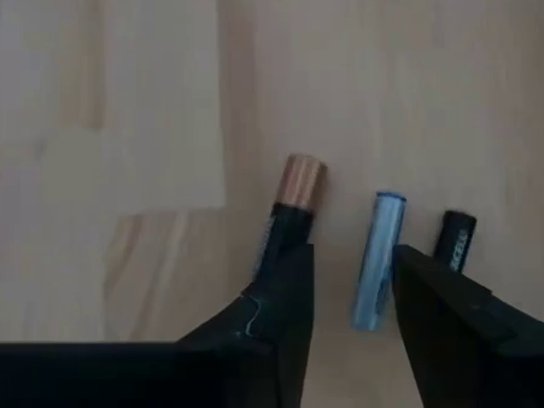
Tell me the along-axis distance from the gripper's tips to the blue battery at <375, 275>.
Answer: About 0.009 meters
